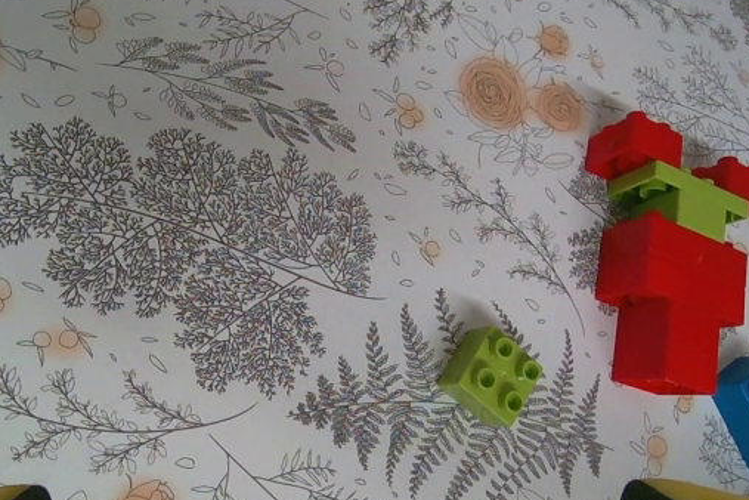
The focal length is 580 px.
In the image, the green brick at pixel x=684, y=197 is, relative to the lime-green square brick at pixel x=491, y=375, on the right.
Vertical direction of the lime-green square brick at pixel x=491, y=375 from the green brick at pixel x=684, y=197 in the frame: down
